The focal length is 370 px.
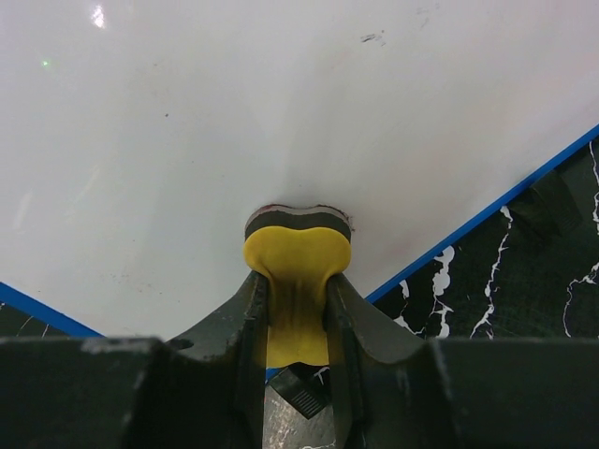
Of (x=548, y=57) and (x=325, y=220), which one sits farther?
(x=548, y=57)

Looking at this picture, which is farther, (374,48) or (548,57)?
(548,57)

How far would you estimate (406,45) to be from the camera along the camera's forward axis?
120 millimetres

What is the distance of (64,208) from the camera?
11.0cm

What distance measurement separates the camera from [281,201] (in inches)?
5.33

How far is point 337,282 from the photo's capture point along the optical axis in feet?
0.408

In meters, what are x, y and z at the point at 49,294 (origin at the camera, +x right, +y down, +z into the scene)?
(-0.086, 0.022, 0.122)

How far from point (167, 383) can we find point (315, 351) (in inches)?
4.11

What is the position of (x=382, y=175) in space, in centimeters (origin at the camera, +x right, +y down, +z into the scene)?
(3.1, -2.1, 14.5)

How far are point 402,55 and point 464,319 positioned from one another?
133mm

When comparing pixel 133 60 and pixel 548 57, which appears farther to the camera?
pixel 548 57

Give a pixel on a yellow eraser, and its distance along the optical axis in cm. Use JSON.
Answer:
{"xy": [298, 247], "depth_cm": 12.2}

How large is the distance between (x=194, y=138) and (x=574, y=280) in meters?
0.187

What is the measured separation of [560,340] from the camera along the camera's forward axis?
34 millimetres

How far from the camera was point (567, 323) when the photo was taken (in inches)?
6.85

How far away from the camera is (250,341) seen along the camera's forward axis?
0.281 ft

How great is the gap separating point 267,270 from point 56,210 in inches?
2.64

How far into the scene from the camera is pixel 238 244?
0.456ft
